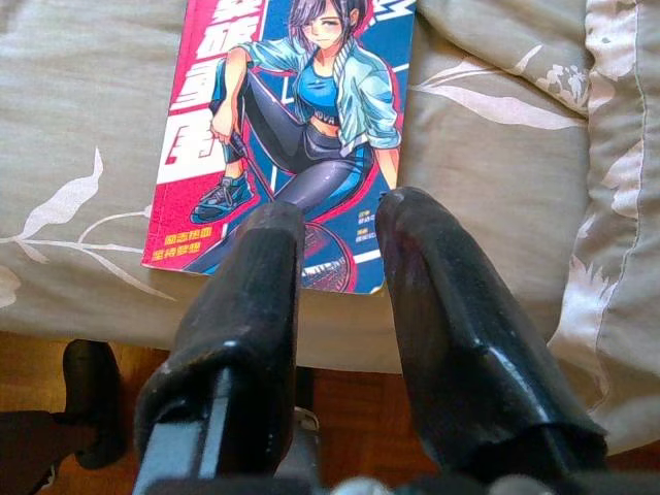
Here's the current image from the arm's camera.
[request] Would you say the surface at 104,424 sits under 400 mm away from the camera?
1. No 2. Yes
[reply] 1
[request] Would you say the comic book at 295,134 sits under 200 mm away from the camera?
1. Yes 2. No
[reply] 2
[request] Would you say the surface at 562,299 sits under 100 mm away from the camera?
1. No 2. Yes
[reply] 1
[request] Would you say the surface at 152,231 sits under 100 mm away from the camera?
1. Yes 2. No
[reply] 2
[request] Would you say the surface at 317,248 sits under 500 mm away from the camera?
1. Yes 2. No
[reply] 1
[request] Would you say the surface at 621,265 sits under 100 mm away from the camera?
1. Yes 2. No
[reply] 2
